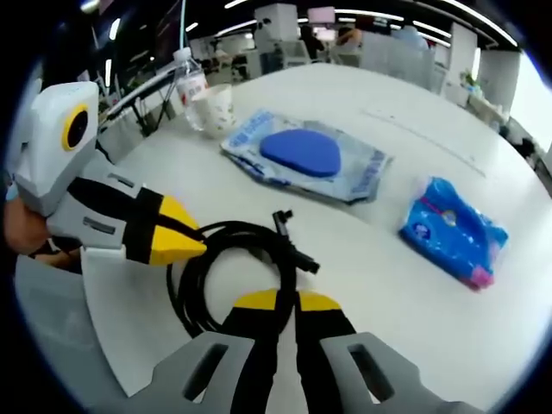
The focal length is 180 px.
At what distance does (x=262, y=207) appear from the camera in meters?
0.183

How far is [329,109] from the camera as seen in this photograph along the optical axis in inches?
12.29

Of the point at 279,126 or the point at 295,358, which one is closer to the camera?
the point at 295,358

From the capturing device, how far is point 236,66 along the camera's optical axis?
3.158m

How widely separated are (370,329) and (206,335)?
0.115 metres

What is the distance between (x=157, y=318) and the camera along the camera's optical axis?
0.386 feet

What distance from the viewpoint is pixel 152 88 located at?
30.6cm

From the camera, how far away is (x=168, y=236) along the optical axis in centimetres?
10.8

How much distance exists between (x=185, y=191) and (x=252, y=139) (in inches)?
4.70

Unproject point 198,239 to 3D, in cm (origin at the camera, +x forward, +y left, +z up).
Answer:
(13.9, 7.1, -2.5)

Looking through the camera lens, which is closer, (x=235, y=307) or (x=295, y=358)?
(x=235, y=307)

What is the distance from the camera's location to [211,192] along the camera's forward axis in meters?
0.204

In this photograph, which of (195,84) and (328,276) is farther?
(195,84)

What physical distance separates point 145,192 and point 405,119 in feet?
1.434

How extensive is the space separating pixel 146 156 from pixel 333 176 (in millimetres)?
377

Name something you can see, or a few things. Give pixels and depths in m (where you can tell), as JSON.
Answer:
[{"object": "cable", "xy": [185, 293]}, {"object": "water bottle", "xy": [188, 82]}, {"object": "wipes pack", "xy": [310, 155], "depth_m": 0.207}]

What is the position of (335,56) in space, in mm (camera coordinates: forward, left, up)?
(1534, -602, 1818)

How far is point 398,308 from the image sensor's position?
0.359 feet
